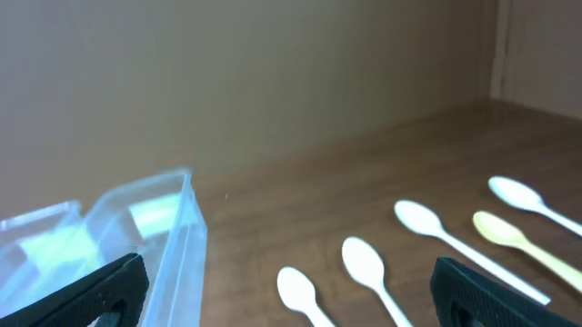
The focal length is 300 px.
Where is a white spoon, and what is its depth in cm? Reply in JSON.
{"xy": [300, 291], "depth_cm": 30.4}
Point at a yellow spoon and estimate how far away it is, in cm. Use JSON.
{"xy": [505, 231], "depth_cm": 30.8}
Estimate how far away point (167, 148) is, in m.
0.591
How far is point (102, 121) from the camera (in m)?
0.550
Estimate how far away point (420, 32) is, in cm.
58.0
